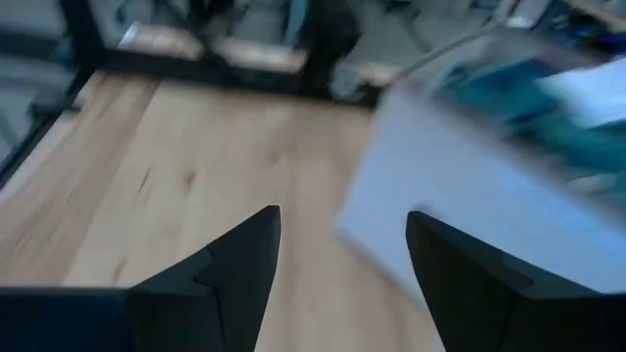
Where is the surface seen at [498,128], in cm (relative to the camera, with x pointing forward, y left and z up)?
(22.2, -13.1, 3.4)

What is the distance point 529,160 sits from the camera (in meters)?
0.205

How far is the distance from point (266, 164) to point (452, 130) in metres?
0.263

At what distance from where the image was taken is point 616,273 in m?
0.195

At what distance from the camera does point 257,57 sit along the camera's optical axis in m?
0.640

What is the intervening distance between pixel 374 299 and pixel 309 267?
7.5 centimetres

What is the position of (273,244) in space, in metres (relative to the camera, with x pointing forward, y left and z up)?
(0.098, 0.012, -0.021)

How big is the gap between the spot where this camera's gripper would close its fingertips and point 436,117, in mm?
170

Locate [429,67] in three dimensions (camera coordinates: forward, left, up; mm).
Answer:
(269, -100, 93)

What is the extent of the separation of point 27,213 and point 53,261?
0.068 meters

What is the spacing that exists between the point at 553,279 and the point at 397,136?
0.716ft

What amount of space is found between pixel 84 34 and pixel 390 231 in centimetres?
52.8

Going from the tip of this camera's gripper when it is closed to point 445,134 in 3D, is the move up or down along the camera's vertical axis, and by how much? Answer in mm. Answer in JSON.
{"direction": "up", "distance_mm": 51}

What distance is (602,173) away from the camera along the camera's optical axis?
193 mm

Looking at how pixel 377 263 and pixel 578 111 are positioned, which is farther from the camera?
pixel 377 263

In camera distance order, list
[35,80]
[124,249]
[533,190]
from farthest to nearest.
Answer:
[35,80]
[124,249]
[533,190]

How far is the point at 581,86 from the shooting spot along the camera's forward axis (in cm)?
22.2

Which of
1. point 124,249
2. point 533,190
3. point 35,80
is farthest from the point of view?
point 35,80

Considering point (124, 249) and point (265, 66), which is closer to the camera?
point (124, 249)

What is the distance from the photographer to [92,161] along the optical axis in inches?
14.89

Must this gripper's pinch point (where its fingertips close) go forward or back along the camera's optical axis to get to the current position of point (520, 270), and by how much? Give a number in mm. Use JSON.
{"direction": "back", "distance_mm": 44}

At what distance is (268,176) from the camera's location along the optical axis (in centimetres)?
42.4

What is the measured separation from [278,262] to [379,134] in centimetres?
17.0

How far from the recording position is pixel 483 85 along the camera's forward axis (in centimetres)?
23.8

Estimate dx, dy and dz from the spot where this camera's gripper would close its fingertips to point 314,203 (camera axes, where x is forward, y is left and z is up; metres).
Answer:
(0.298, 0.007, -0.016)

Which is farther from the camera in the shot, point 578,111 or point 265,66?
point 265,66

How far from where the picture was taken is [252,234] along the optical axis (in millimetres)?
85
